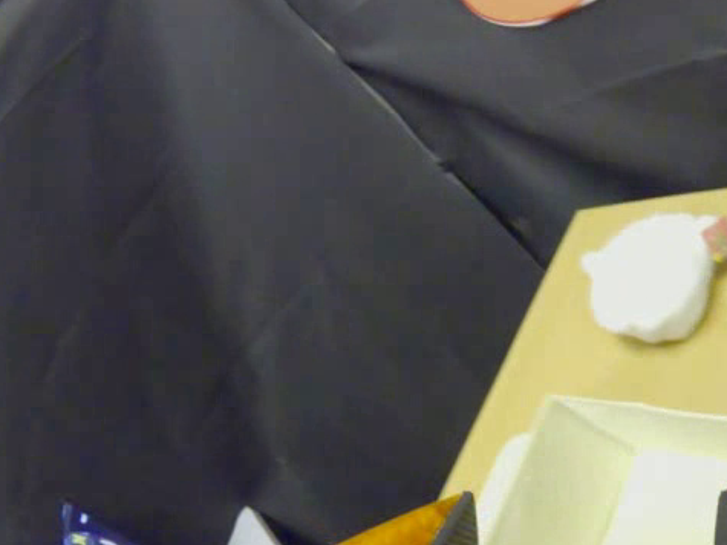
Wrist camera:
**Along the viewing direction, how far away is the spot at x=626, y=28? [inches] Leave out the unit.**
21.2

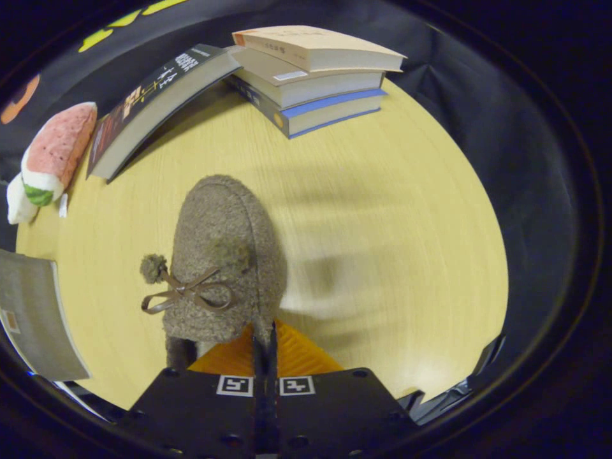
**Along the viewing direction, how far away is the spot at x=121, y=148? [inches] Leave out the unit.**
6.4

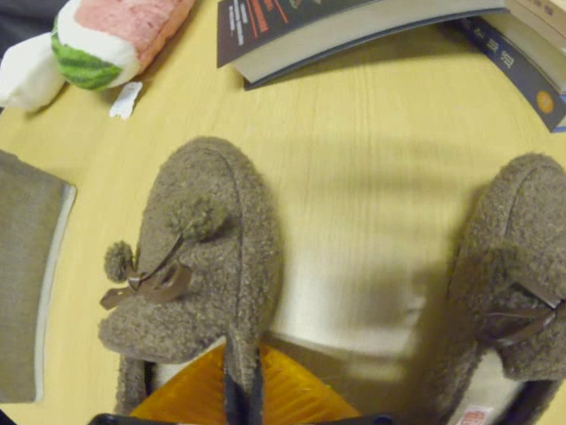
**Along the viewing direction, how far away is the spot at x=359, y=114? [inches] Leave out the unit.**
8.4

